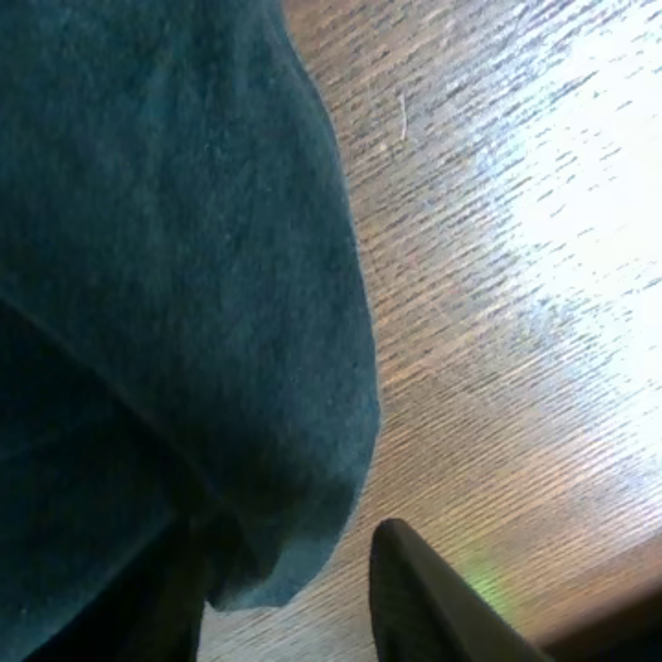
fingertips to the dark cloth at <39, 365>, forward component along the gripper's axis only (centimeters)? Roughly is fine. Format: JSON
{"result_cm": 2}
Tell me the sideways distance I'd have to cover to line up with the dark cloth at <39, 365>. Answer in centimeters. Roughly is fine. Format: JSON Positive means right.
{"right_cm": -4}
